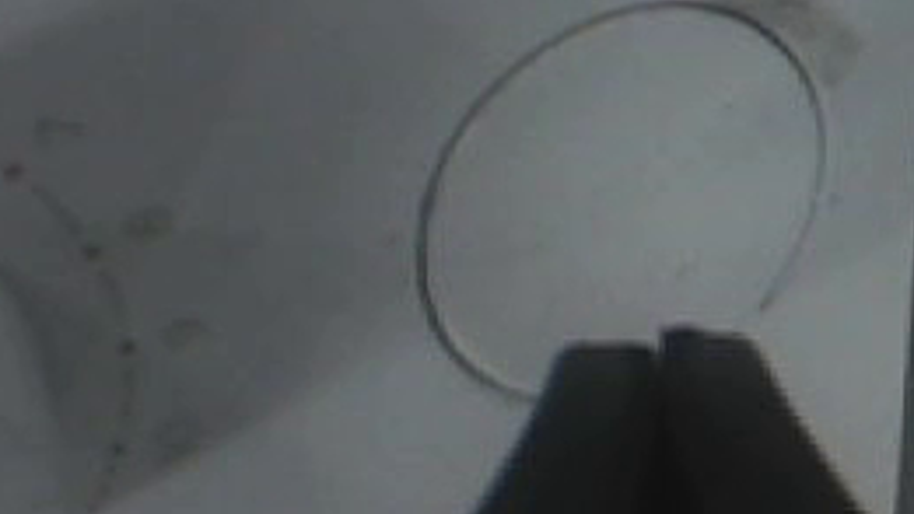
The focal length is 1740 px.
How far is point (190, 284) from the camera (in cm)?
12.4
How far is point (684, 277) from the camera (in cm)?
14.4
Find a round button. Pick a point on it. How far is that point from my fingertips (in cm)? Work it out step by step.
Where the fingertips would meet: at (649, 464), depth ≈ 12.0 cm
Round button: at (621, 187), depth ≈ 13.8 cm
Forward = object depth − fingertip depth = 13.8 − 12.0 = 1.8 cm
Right of the fingertips ≈ -0.2 cm
Down from the fingertips ≈ -1.7 cm
Total distance = √(forward² + right² + down²) = √(1.8² + (-0.2)² + (-1.7)²) = 2.5 cm
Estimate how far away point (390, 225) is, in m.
0.130
